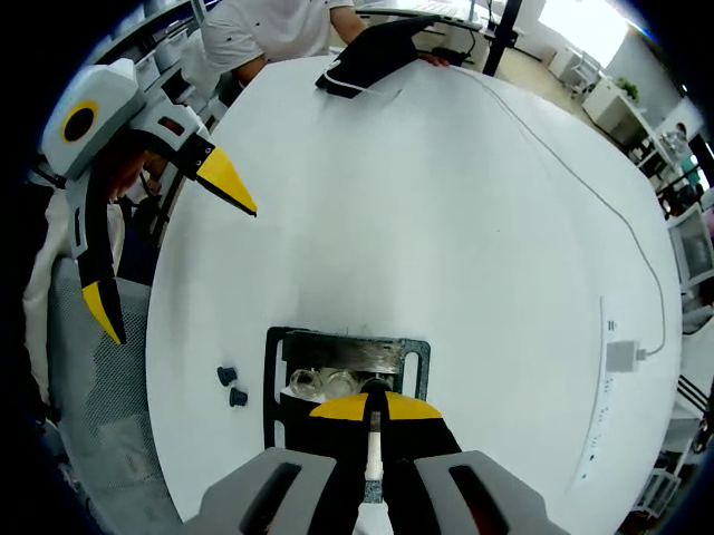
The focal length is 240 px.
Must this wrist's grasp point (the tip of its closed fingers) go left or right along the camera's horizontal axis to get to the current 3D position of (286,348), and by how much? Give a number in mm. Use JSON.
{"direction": "left", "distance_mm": 60}

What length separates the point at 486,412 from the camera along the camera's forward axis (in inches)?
6.89

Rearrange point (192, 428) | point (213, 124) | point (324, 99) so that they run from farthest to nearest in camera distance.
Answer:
point (213, 124)
point (324, 99)
point (192, 428)

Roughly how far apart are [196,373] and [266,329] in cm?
9.9

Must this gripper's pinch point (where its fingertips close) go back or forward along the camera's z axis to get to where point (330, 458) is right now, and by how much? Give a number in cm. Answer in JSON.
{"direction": "back", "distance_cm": 7.3}

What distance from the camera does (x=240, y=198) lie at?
11.7cm

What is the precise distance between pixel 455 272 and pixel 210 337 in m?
0.242

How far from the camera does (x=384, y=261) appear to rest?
0.677ft

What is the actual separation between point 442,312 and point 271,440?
7.62 inches

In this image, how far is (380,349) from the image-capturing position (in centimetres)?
14.8

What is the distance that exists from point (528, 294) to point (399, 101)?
29.8 cm

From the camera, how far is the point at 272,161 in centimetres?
23.4

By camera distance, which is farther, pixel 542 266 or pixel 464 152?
pixel 464 152

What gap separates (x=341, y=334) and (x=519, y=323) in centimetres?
16.7

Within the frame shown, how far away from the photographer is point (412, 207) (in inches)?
8.63

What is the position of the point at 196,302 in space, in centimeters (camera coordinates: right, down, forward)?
(-17.8, 2.1, 19.5)

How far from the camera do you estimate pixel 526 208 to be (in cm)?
22.3

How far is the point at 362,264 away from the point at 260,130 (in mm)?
242

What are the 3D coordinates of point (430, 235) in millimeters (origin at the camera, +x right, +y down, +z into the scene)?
(56, -43, 213)

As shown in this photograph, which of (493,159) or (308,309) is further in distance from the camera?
(493,159)

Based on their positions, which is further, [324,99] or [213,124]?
[213,124]

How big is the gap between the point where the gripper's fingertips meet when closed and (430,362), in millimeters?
77

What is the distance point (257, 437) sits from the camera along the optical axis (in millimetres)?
167

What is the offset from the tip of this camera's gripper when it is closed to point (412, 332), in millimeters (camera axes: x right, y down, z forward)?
(31, -19, 67)

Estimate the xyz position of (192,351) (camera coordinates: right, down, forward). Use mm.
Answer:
(-181, 71, 184)

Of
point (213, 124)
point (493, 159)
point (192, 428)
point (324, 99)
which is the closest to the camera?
point (192, 428)

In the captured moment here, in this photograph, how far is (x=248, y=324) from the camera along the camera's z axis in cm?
19.2
